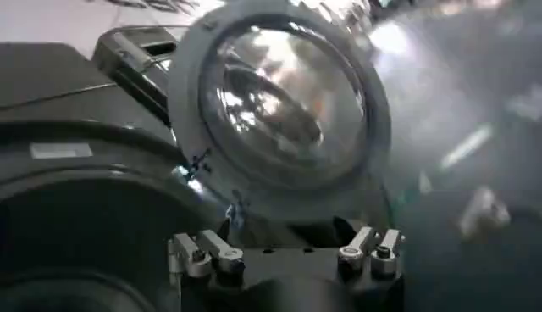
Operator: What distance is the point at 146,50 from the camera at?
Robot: 64.3 cm
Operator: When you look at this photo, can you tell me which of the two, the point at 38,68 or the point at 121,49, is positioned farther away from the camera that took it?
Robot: The point at 121,49
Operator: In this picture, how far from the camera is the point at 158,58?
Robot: 64.4 cm
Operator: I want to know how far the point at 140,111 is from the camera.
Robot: 55.2 cm
